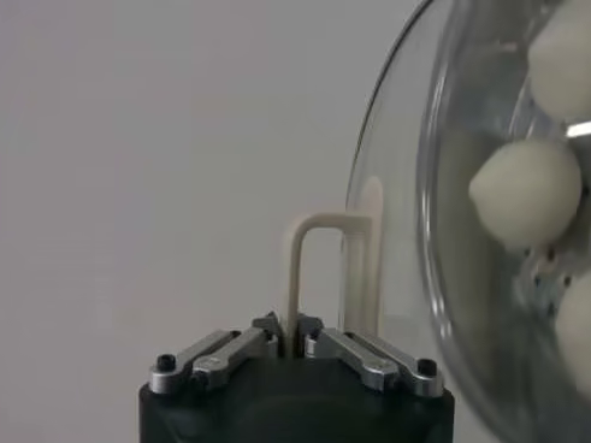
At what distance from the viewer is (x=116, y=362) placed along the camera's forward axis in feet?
1.745

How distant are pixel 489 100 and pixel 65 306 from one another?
55.6 centimetres

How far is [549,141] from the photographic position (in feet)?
0.906

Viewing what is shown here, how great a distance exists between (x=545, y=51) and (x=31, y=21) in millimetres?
588

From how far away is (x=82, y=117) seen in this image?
0.514 metres

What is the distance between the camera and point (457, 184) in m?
0.321

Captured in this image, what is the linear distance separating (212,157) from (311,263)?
196 mm

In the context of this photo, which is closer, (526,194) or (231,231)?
(526,194)

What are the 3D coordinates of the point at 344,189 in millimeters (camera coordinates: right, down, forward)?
(65, -43, 537)

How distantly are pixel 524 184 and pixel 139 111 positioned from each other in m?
0.457

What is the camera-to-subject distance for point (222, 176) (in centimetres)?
53.5

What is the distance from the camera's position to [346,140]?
535 millimetres

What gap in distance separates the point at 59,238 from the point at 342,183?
1.294 feet

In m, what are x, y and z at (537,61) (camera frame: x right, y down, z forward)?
(0.133, -0.088, 0.226)

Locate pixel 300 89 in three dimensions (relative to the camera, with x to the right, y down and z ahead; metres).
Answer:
(0.005, -0.176, 0.531)

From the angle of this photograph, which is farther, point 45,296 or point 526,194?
point 45,296

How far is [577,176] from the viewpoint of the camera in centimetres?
25.3

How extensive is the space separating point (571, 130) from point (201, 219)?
412 mm

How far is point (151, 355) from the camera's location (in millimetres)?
533

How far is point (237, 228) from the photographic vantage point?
53.6 centimetres
